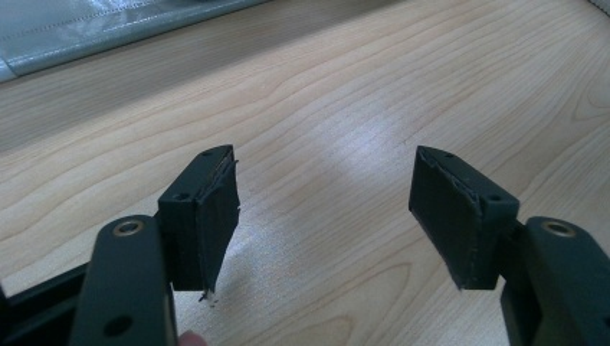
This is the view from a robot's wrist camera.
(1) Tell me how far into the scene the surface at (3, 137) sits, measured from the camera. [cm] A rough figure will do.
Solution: 15 cm.
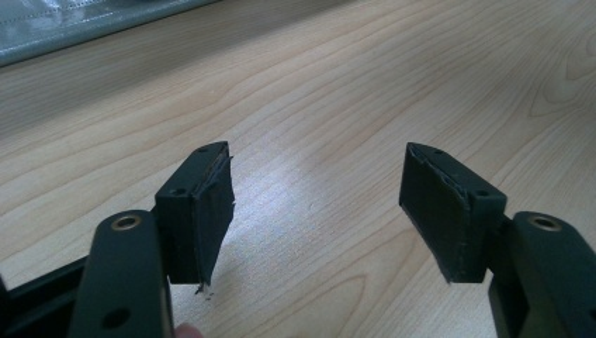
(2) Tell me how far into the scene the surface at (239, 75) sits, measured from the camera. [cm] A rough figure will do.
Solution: 19 cm.
